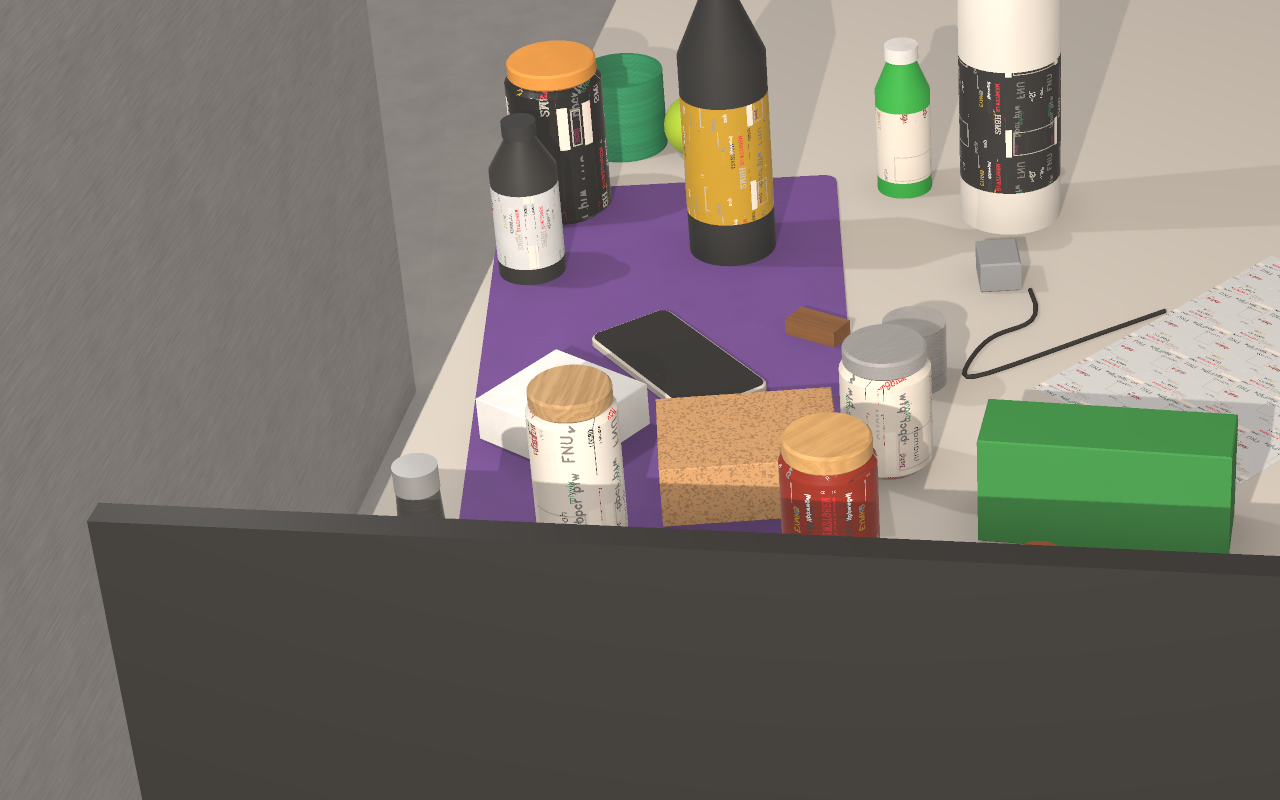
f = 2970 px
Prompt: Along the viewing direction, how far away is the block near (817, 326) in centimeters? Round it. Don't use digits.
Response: Two hundred forty-five centimetres

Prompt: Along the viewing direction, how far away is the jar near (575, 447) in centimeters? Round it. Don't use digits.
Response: Two hundred fourteen centimetres

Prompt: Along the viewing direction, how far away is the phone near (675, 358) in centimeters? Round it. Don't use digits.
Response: Two hundred forty-three centimetres

